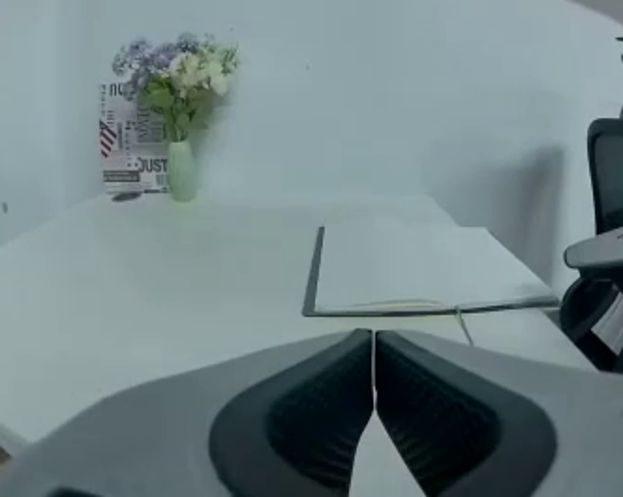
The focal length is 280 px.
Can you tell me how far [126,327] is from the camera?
0.276 meters

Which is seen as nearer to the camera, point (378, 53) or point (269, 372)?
point (269, 372)

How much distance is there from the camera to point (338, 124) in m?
0.590

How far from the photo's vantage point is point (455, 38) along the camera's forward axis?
0.470 m

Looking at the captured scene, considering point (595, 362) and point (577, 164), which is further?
point (577, 164)

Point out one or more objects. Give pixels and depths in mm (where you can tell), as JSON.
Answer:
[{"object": "white rectangular table", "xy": [89, 293]}, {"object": "open white-paged notebook", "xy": [410, 269], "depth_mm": 350}]

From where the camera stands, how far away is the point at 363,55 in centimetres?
51.5

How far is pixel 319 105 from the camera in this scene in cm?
57.5

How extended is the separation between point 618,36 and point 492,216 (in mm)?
706

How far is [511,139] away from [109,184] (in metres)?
1.004

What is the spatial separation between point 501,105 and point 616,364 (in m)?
0.703

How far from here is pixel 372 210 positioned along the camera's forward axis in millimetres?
564

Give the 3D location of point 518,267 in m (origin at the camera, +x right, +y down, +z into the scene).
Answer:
(0.284, 0.037, 0.332)

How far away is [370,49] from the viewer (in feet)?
1.664

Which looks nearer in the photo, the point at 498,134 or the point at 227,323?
the point at 227,323

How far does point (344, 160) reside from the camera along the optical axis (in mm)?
626

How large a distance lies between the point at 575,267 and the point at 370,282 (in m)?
0.221

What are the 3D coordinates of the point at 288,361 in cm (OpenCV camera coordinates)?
(-0.8, 3.6, 9.2)
